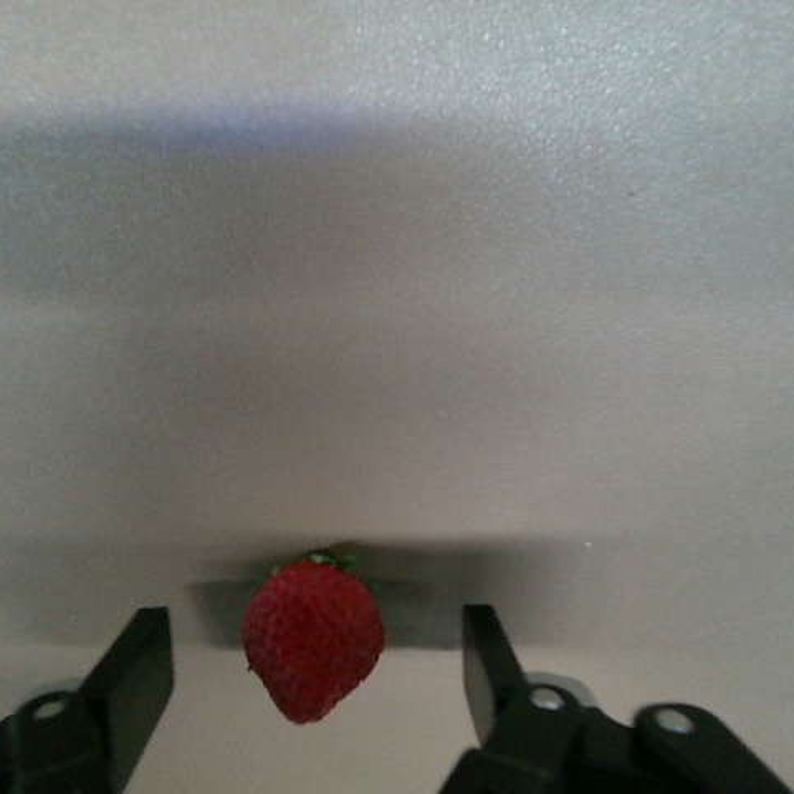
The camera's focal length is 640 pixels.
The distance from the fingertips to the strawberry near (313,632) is 0.032 m.
